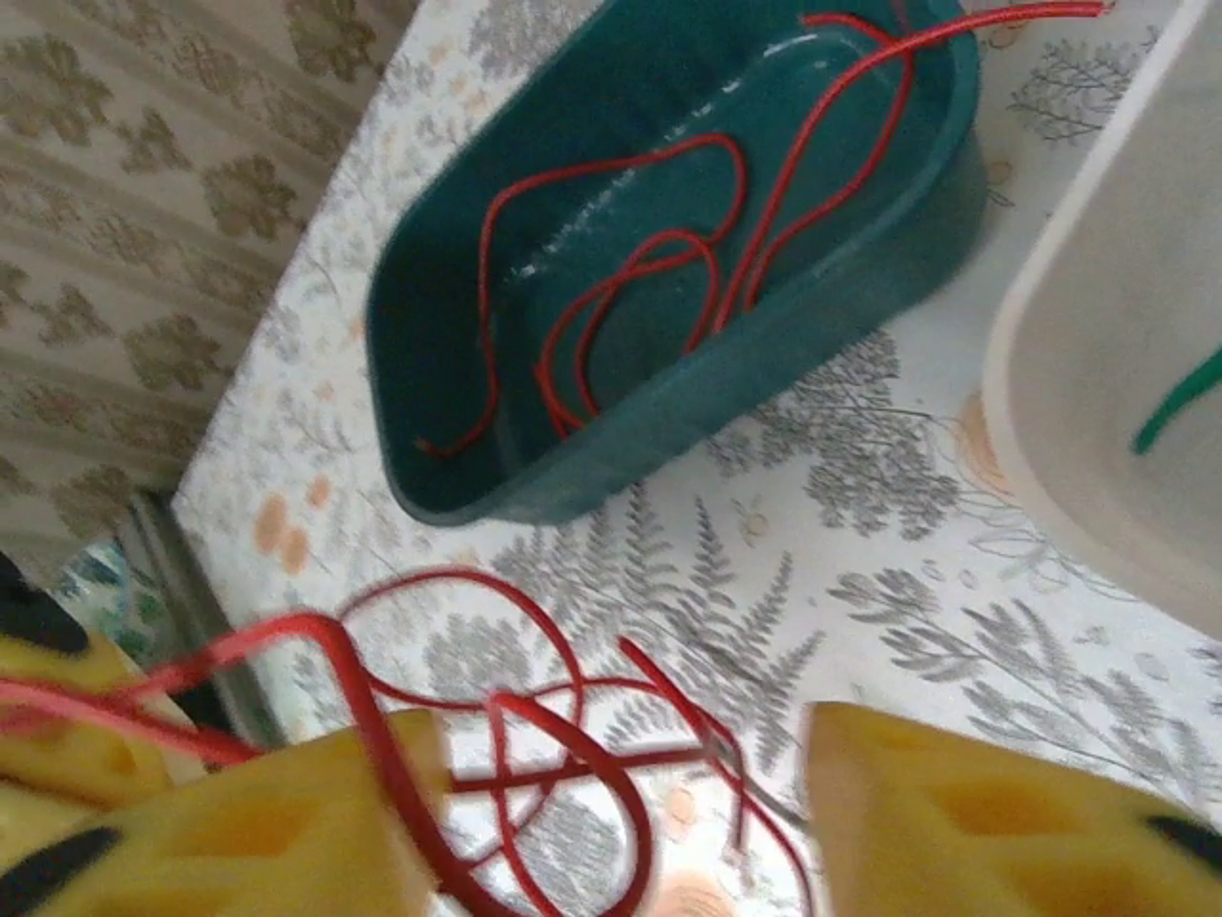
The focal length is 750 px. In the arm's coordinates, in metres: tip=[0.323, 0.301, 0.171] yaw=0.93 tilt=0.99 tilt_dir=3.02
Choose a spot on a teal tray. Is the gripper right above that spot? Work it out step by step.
Teal tray: at (652, 75)
Going straight down, the gripper lands at: (955, 737)
Offset right in the image ~ -0.060 m
Offset up in the image ~ 0.250 m
Image right, in the arm's axes = (cos(yaw), sin(yaw)) = (cos(0.93), sin(0.93)) = (0.598, 0.802)
Image up, in the arm's axes = (-sin(yaw), cos(yaw)) = (-0.802, 0.598)
Move = offset right * image right + offset up * image up = -0.060 * (0.598, 0.802) + 0.250 * (-0.802, 0.598) = (-0.236, 0.101) m
Goal = tip + move = (0.323, 0.301) + (-0.236, 0.101) = (0.087, 0.402) m
Length of the move = sqrt((-0.236)**2 + 0.101**2) = 0.257 m
Lined up (within 0.02 m)? 0.257 >= 0.02, so no
